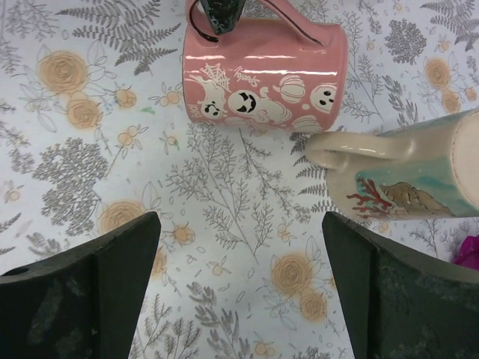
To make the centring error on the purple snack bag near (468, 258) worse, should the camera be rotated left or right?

Left.

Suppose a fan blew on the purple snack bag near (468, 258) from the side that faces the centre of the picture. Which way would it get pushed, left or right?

Right.

